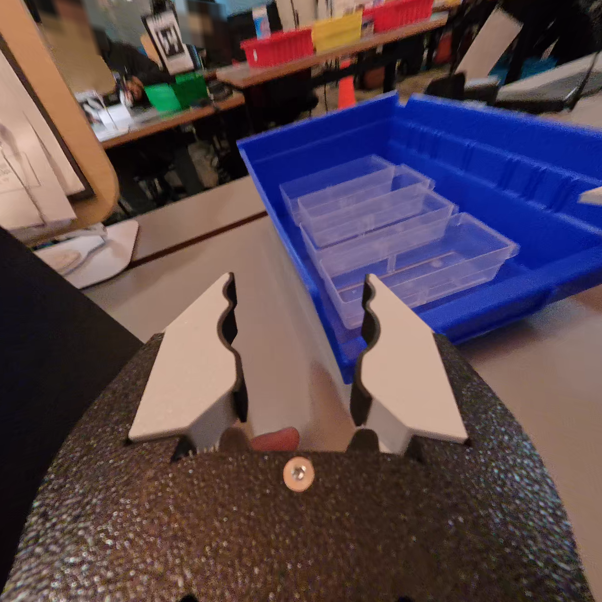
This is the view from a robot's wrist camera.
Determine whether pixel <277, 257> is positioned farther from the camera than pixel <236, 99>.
nope

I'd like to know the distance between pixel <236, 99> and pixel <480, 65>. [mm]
about 2406 mm

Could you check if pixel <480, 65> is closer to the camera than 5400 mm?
yep

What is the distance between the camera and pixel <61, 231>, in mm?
about 264 mm

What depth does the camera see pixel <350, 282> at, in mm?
about 248 mm

